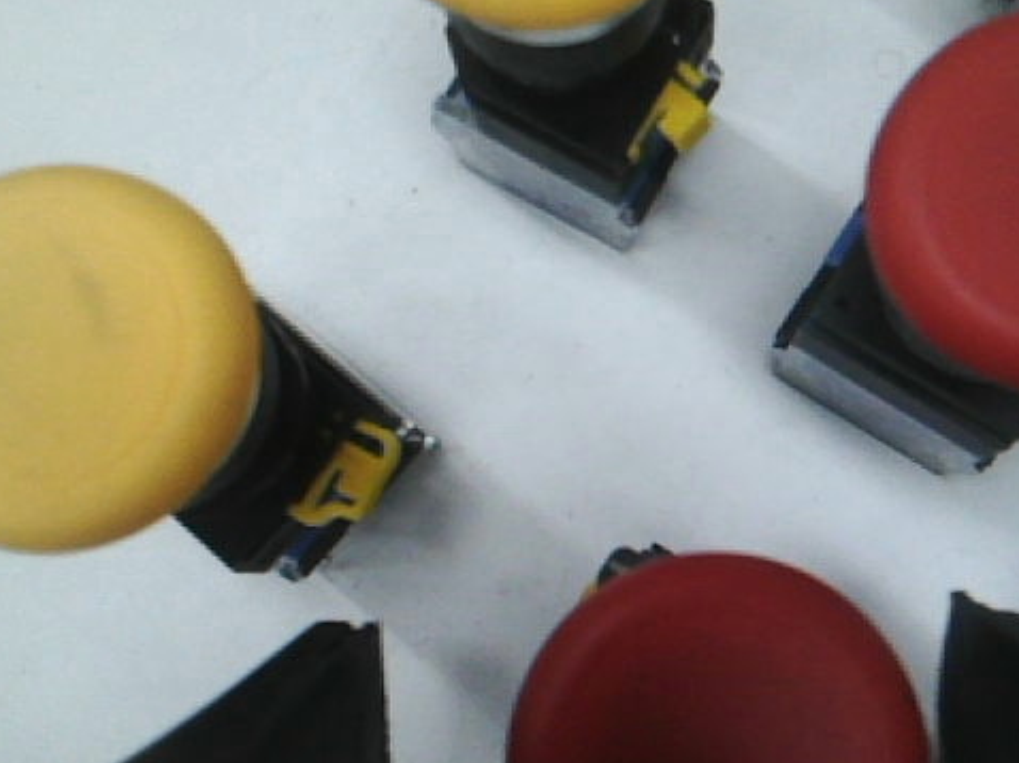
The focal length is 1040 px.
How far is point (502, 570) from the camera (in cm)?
16.9
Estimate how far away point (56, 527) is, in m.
0.097
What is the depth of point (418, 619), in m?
0.168
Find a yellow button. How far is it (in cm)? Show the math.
Pixel: (118, 346)
Edge pixels: (118, 173), (118, 536)
Span in pixels = 536 - 173 = 363 px
Actual span ≈ 3.5 cm
Distance from the camera = focal length × actual span / span in pixels = 1040 × 3.5 / 363 = 10.0 cm
